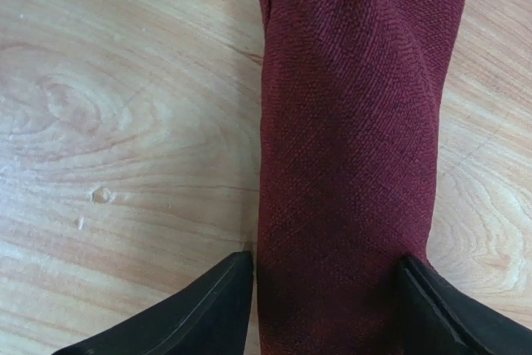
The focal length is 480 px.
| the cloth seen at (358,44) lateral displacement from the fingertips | right by 0.4 inches |
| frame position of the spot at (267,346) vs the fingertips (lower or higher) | lower |
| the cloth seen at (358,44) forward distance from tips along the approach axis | 1.4 inches |
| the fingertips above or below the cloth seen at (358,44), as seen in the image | below |
